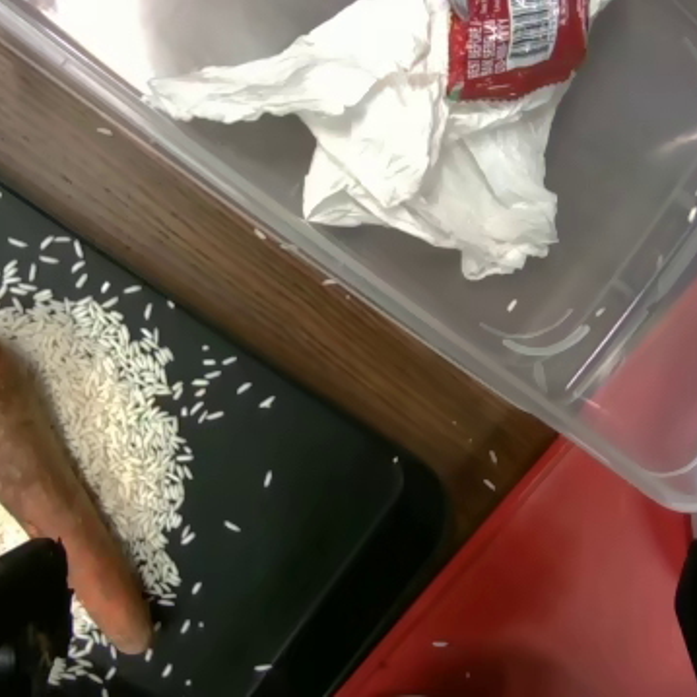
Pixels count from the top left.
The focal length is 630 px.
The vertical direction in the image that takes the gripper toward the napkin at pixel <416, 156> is up.
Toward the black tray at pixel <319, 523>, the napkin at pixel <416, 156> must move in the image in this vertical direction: down.
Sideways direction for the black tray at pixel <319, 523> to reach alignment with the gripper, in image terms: right.
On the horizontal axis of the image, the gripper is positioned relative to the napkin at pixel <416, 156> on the left.
